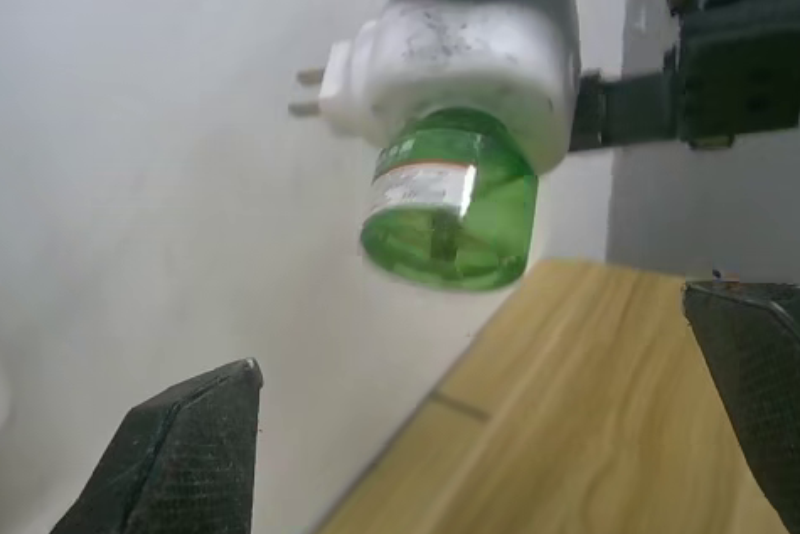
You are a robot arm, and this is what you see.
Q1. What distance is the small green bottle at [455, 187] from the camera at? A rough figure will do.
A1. 0.13 meters

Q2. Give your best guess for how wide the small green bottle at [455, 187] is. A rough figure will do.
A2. 0.03 meters

